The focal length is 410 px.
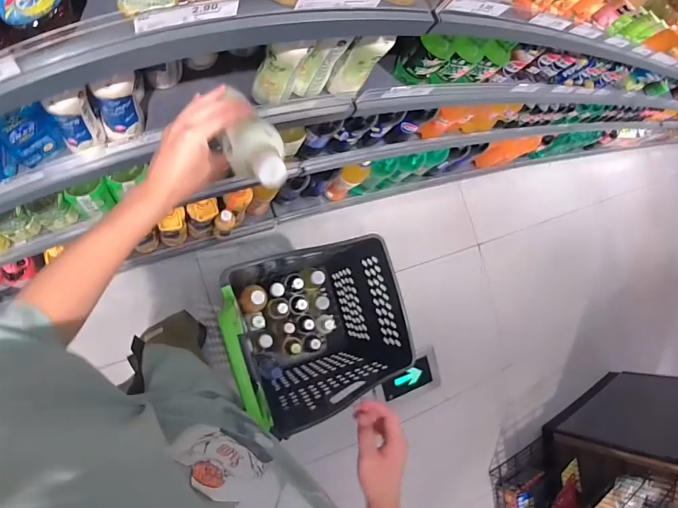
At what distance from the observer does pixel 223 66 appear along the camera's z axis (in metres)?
0.632

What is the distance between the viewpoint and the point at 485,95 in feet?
2.816

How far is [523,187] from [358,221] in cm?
100.1

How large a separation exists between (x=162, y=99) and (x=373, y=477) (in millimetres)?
629

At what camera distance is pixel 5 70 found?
25.7cm

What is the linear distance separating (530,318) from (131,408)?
208.7 centimetres

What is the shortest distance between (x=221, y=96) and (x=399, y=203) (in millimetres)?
1226

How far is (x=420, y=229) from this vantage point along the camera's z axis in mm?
1710

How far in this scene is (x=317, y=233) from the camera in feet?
5.107

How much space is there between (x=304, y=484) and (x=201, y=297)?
113.1cm

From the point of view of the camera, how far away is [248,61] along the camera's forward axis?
64.4 centimetres

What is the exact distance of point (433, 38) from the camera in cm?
62.2

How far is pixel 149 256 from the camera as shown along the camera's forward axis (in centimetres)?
122.7

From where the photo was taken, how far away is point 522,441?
183.8 cm

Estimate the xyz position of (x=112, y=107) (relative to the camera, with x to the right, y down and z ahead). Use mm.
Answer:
(-279, -195, 443)

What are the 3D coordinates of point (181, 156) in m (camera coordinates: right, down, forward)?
(-0.164, -0.107, 0.408)

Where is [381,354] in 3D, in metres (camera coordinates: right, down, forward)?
(0.131, 0.297, 1.203)

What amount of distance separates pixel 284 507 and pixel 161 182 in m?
0.342
